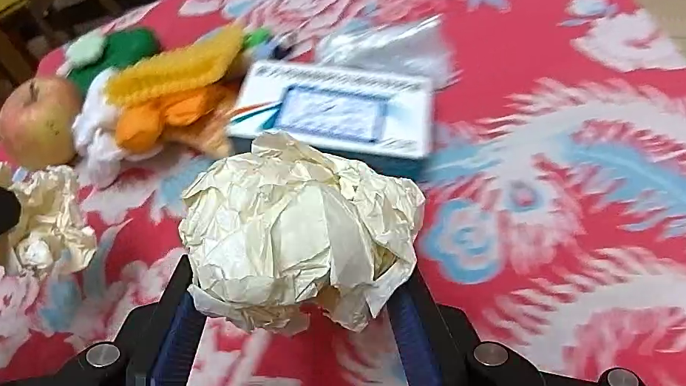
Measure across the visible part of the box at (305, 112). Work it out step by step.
True size: about 8.9 cm
Opposite edges: (235, 103), (430, 129)
Size in pixels = sqrt((430 - 235)^2 + (129 - 103)^2) = 197 px
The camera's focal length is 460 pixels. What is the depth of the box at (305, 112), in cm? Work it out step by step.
Distance = focal length * true size / size in pixels = 460 * 8.9 / 197 = 20.8 cm
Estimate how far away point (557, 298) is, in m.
0.14
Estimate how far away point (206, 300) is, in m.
0.10
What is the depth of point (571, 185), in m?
0.17
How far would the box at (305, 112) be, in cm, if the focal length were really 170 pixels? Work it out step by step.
Distance = focal length * true size / size in pixels = 170 * 8.9 / 197 = 7.7 cm
